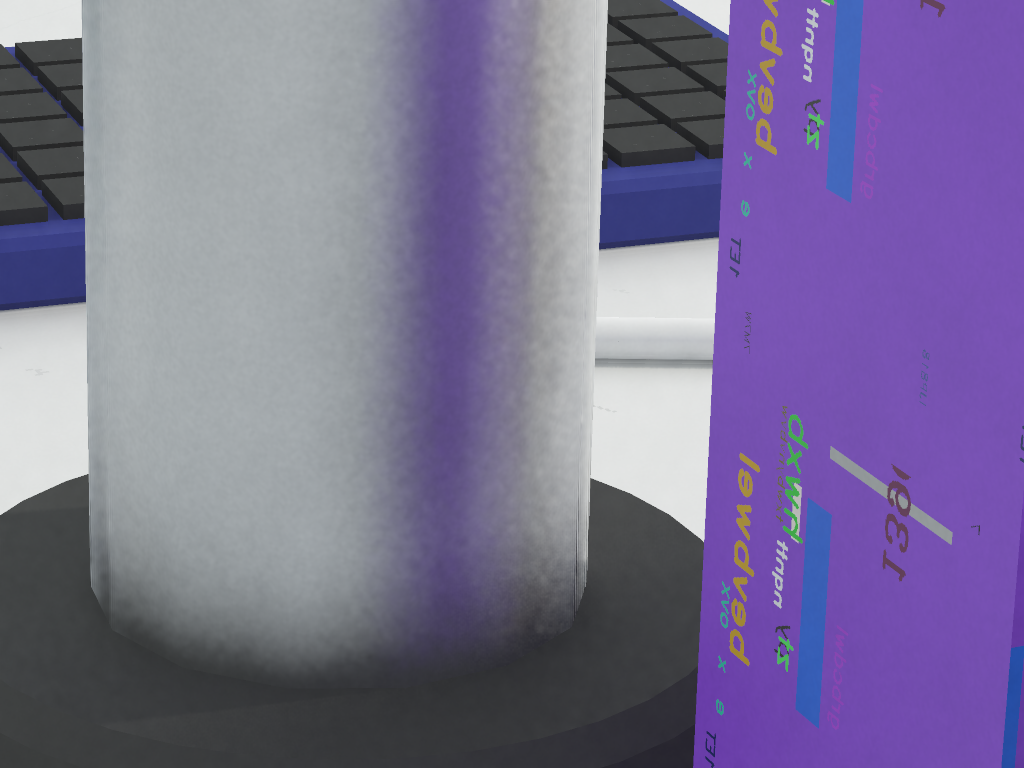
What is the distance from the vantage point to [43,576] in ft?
1.633

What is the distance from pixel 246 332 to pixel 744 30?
9.4 centimetres

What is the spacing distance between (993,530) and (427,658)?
0.132 m

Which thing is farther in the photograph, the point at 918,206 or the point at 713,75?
the point at 713,75

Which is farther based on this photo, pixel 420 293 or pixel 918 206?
pixel 420 293

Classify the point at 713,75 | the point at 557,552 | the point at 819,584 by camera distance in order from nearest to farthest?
the point at 819,584
the point at 557,552
the point at 713,75

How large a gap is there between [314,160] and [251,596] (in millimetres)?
58

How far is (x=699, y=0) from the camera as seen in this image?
0.919 m

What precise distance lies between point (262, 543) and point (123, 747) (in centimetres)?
3.0

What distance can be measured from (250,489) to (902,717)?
0.379 ft

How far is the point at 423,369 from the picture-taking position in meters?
0.454

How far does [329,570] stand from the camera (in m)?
0.462

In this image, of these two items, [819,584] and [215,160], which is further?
[215,160]

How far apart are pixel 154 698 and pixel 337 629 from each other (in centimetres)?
2.4

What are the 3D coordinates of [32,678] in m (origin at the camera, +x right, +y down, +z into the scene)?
(-0.060, 0.037, 0.468)

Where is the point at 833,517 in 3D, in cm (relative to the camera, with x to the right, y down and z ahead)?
(3.3, 1.4, 37.9)

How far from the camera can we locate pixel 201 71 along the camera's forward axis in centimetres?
44.4

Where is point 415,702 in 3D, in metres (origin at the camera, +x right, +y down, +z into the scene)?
(-0.012, 0.040, 0.465)

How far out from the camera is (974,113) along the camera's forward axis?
1.129ft

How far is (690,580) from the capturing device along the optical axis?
0.502 metres

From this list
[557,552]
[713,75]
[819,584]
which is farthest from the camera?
[713,75]

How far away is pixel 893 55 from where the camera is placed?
14.03 inches

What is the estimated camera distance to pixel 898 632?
0.370 m
